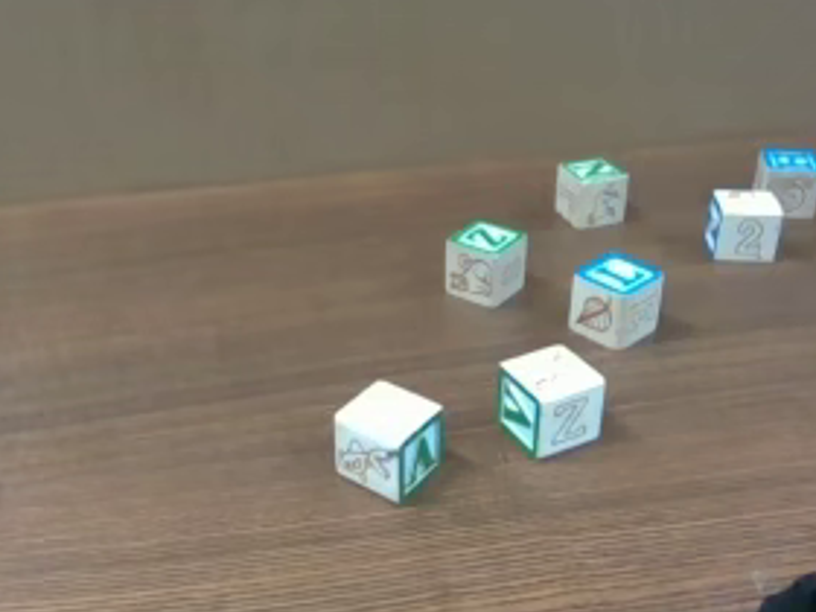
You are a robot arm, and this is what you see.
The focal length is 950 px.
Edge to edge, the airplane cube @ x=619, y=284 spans 4.1 cm.
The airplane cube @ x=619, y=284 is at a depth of 42.6 cm.
